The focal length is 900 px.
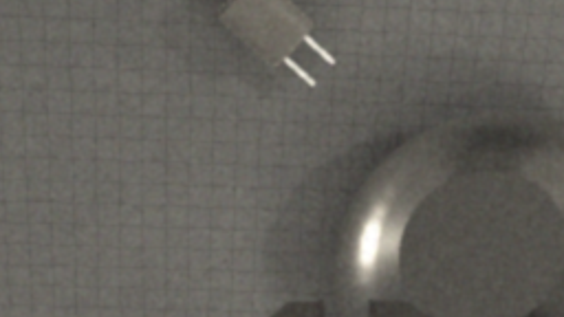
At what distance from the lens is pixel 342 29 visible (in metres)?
0.402

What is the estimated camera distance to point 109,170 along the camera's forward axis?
417mm

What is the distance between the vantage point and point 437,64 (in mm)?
408

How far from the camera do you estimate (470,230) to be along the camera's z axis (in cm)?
42.7

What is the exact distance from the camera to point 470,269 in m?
0.433

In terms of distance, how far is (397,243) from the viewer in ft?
1.401

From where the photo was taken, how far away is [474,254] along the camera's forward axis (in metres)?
0.431

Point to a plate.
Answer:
(501, 241)

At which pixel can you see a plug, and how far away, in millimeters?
[267,23], 380 millimeters

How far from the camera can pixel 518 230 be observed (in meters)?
0.428
